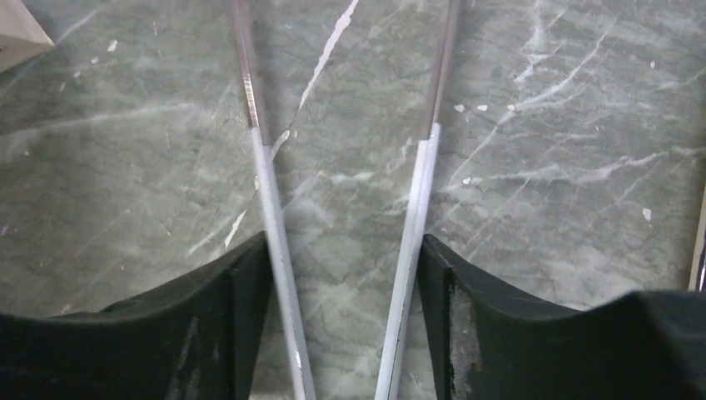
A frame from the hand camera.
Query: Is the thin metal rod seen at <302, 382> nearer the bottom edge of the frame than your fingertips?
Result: yes
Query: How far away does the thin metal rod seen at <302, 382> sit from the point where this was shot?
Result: 5.5 in
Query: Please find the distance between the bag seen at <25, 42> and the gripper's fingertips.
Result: 7.0 in
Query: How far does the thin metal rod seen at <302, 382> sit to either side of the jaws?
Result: 0.6 in left
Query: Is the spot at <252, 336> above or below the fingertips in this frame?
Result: below
